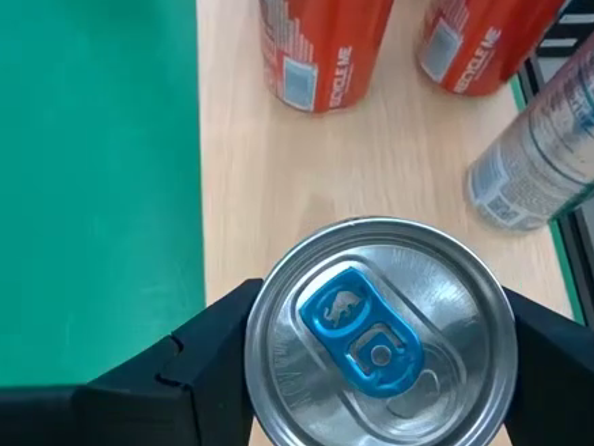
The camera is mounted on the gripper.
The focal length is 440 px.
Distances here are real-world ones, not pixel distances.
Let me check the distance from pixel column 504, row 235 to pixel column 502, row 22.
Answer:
0.114 m
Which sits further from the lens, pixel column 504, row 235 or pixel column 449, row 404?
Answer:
pixel column 504, row 235
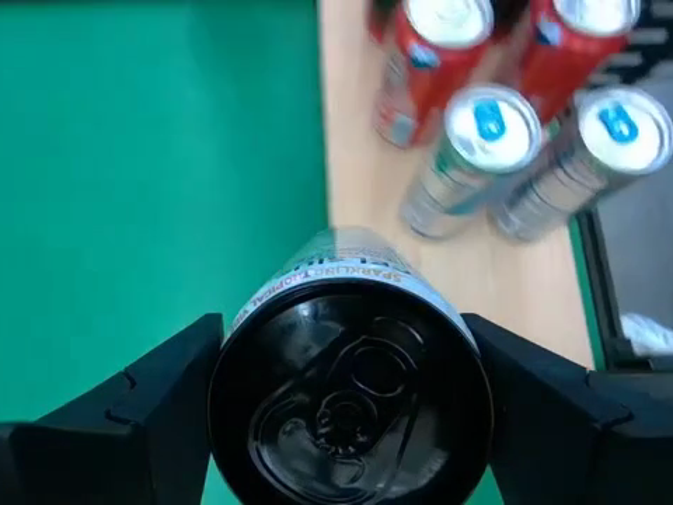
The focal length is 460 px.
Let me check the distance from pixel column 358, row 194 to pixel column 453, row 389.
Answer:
0.310 m
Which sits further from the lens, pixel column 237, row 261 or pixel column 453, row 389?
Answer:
pixel column 237, row 261
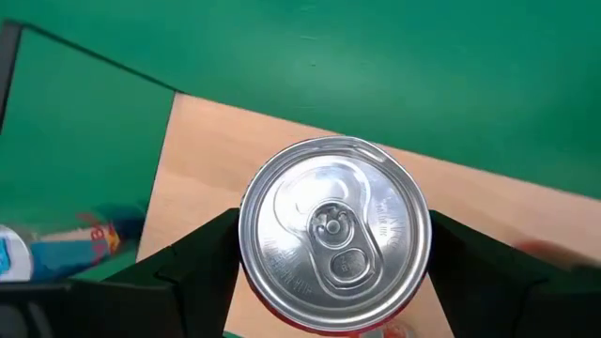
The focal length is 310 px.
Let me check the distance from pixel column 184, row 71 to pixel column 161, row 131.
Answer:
0.068 m
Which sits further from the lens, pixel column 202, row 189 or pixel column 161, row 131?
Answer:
pixel column 161, row 131
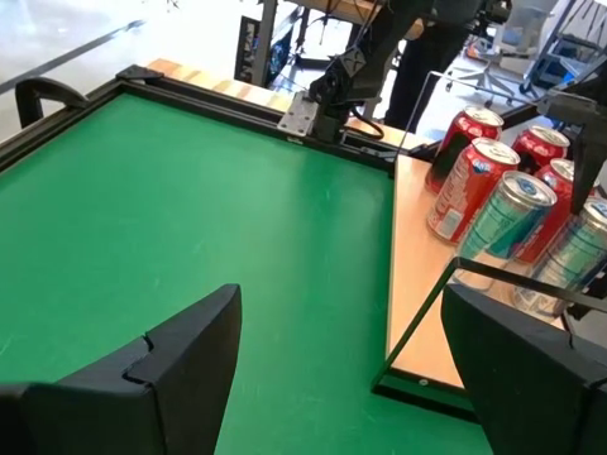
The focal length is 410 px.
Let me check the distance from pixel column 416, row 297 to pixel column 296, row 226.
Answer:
0.188 m
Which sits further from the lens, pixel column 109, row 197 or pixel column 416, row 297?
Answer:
pixel column 109, row 197
